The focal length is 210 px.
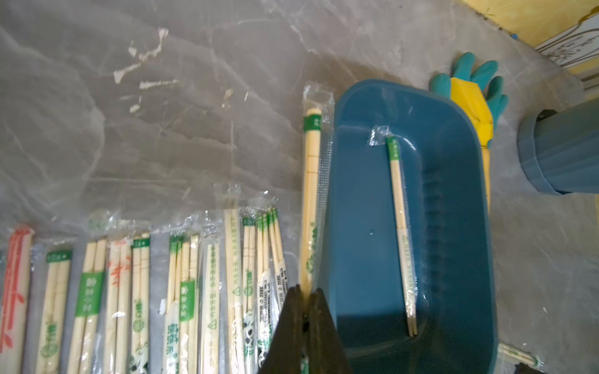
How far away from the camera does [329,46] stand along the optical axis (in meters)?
0.238

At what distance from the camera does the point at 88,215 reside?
0.151 metres

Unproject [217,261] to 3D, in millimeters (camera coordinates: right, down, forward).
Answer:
(-69, 62, 174)

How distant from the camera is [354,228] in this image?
21.8 cm

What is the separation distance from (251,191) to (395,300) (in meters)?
0.185

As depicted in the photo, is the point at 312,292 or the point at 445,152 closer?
the point at 312,292

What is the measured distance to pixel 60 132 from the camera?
0.493ft

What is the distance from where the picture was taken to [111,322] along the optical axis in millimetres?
143

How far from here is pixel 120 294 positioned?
0.148 m

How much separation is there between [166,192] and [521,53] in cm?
59.2

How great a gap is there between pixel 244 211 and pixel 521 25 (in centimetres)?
57.8

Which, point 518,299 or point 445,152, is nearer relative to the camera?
point 445,152

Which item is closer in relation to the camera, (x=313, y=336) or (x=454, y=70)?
(x=313, y=336)

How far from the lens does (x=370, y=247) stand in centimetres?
22.1

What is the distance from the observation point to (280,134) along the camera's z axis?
206 millimetres

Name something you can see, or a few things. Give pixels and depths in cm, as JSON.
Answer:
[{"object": "storage box", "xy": [454, 265], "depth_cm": 21.3}]

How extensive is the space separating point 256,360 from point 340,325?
0.080 metres

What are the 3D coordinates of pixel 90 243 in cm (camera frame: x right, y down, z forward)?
(-14.9, 4.1, 14.7)
